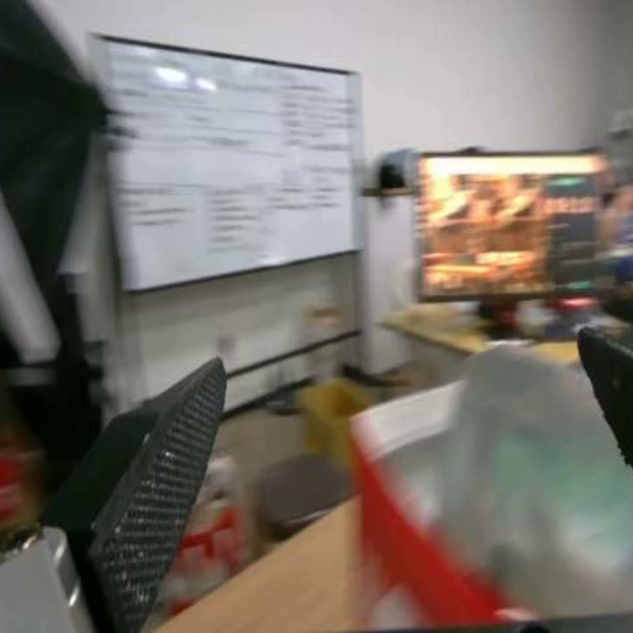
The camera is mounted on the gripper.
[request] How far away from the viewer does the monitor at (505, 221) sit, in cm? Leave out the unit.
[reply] 133.3
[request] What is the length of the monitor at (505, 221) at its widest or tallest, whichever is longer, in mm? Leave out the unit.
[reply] 555
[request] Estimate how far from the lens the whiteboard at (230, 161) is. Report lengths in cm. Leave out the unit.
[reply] 226.6
